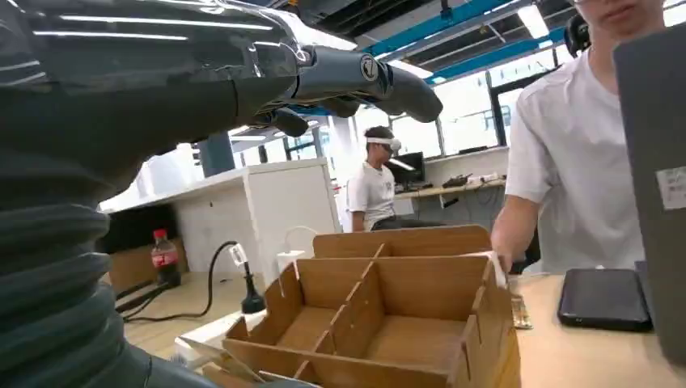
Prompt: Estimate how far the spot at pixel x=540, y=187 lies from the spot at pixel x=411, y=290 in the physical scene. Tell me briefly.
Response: Straight-line distance, the spot at pixel x=411, y=290 to the spot at pixel x=540, y=187: 50.5 cm.

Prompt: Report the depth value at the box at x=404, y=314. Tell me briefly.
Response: The camera sees the box at x=404, y=314 at a depth of 31.2 cm.

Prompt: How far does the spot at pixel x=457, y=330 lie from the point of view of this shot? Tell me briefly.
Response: From the lens, the spot at pixel x=457, y=330 is about 28.0 cm away.

